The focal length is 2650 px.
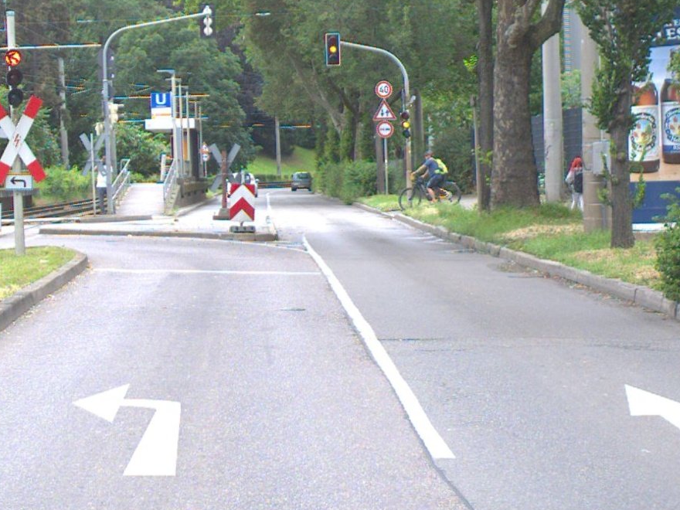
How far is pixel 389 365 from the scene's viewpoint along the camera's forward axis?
19.5 meters

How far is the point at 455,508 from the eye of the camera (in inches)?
462

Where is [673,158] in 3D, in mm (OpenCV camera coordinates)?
(4640, -1335, 37126)

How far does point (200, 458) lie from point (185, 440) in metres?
0.78

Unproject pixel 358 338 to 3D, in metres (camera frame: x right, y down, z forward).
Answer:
(0.15, 0.70, 22.38)

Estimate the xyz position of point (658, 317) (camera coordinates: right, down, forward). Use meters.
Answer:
(3.02, 0.59, 25.33)

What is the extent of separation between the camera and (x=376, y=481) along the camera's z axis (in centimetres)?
1286

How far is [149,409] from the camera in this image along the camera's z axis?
1631cm

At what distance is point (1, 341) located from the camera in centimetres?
2083

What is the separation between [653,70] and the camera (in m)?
34.3

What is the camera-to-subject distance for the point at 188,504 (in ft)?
39.4

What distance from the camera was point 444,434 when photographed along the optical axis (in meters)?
15.2

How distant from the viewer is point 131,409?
640 inches
